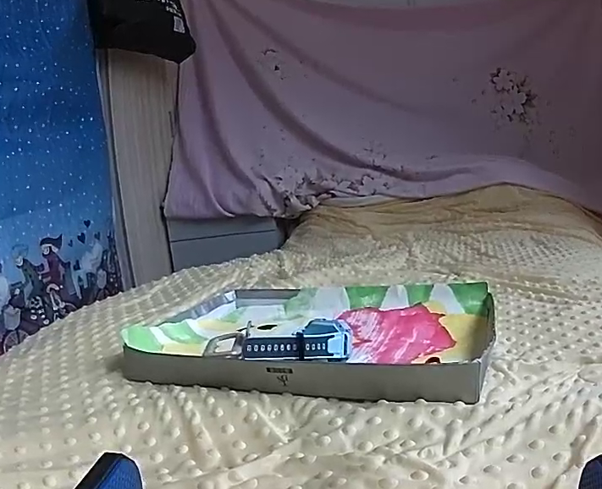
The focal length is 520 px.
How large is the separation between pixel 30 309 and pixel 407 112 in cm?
143.8

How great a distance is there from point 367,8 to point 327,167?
74.2 centimetres

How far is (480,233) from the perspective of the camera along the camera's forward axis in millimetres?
1171

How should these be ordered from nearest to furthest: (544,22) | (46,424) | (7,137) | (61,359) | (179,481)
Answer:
(179,481)
(46,424)
(61,359)
(7,137)
(544,22)

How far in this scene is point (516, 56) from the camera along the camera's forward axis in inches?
69.87

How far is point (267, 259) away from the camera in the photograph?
1055 mm

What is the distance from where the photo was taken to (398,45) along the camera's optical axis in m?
1.913

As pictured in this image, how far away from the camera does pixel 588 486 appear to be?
92 millimetres

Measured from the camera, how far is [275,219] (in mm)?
1729

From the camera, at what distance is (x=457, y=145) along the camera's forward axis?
179.5 centimetres

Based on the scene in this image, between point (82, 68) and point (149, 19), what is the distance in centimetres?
26.1

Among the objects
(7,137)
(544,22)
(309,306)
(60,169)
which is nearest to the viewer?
(309,306)

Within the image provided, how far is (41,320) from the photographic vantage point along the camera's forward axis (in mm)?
1153

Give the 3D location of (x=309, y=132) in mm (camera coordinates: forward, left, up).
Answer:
(1834, -26, 401)

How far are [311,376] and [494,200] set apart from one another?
117.7 centimetres

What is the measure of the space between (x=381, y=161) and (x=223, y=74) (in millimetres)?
727

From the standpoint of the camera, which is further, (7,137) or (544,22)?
(544,22)

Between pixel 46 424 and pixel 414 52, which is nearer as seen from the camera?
pixel 46 424

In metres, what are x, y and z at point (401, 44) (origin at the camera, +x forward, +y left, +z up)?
(1.910, -0.374, 0.792)

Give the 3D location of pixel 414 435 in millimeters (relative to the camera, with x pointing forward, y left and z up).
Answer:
(335, -77, -131)

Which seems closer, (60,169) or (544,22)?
(60,169)

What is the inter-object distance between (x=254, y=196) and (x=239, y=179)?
3.75 inches

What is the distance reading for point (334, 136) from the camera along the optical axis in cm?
181.2
